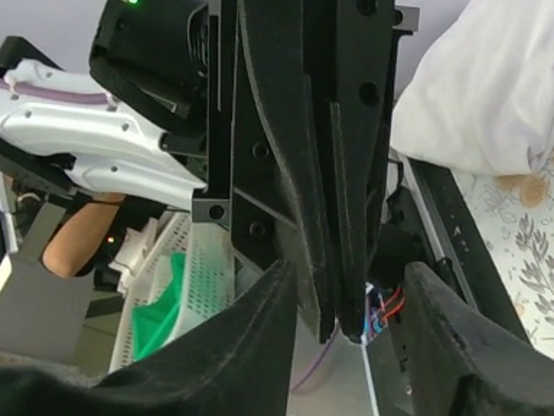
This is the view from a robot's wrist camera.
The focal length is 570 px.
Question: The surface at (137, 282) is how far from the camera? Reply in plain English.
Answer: Measured from the camera, the surface at (137, 282) is 107.7 cm away.

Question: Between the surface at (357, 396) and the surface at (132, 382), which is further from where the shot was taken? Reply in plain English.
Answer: Between the surface at (132, 382) and the surface at (357, 396), the object deeper in the scene is the surface at (357, 396).

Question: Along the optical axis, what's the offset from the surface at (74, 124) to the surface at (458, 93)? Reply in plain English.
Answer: The depth of the surface at (458, 93) exceeds that of the surface at (74, 124) by 15.9 cm.

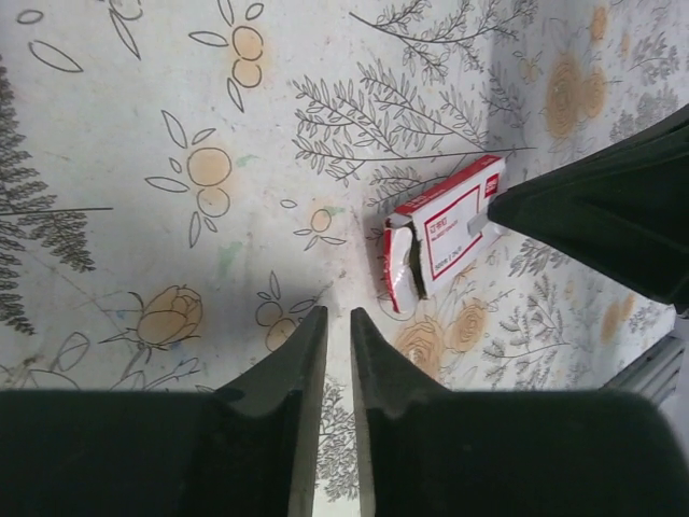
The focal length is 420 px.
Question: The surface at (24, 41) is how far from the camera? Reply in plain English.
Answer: Measured from the camera, the surface at (24, 41) is 8.8 cm away.

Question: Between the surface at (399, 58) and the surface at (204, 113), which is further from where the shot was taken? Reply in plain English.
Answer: Between the surface at (204, 113) and the surface at (399, 58), the object deeper in the scene is the surface at (399, 58).

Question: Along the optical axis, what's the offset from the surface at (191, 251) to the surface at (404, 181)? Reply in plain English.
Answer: The depth of the surface at (404, 181) exceeds that of the surface at (191, 251) by 4.9 cm.

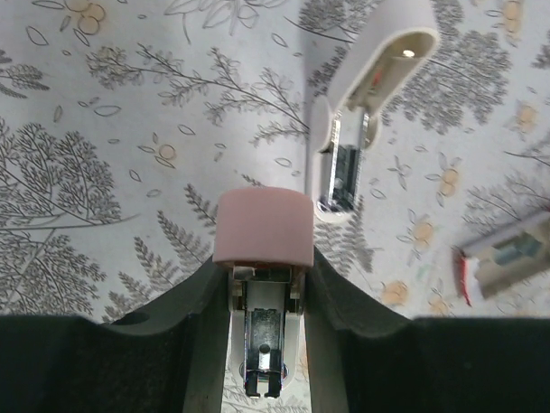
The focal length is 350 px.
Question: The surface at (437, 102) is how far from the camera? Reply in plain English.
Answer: Measured from the camera, the surface at (437, 102) is 19.6 cm away.

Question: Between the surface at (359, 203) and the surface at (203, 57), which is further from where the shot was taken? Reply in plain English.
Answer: Between the surface at (203, 57) and the surface at (359, 203), the object deeper in the scene is the surface at (359, 203).

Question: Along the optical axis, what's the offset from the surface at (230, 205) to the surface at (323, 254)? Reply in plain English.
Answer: The depth of the surface at (323, 254) exceeds that of the surface at (230, 205) by 9.0 cm.

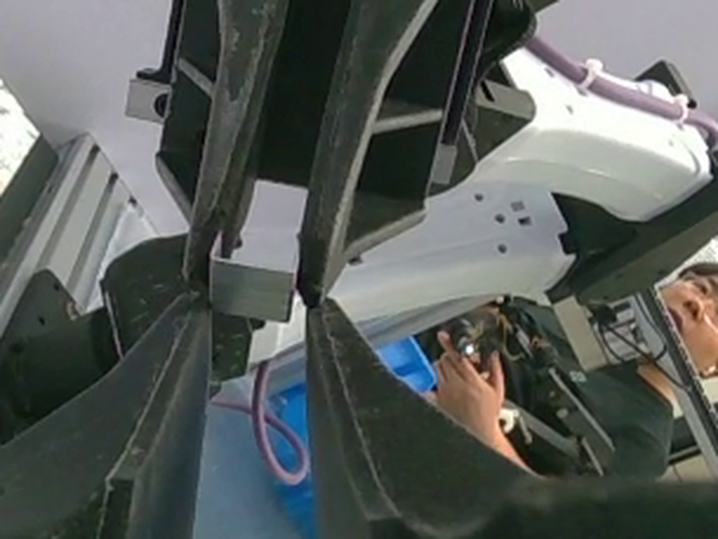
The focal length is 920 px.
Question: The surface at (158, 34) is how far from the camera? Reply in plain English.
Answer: Measured from the camera, the surface at (158, 34) is 74.8 cm away.

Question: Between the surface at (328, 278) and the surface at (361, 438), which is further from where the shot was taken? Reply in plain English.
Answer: Between the surface at (361, 438) and the surface at (328, 278), the object deeper in the scene is the surface at (328, 278).

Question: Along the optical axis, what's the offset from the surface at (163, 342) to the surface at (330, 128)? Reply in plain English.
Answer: The depth of the surface at (330, 128) exceeds that of the surface at (163, 342) by 3.0 cm.

